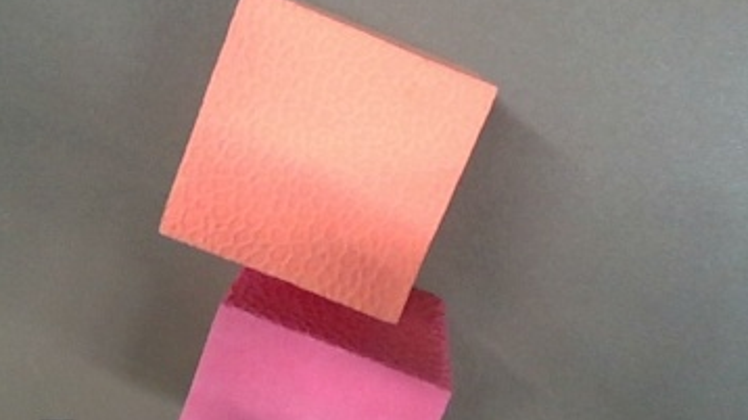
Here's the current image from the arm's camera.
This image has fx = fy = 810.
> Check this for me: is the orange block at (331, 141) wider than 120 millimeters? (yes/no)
no
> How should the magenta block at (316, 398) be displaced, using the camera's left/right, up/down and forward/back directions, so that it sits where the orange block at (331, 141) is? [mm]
right 4 millimeters, up 61 millimeters, back 14 millimeters
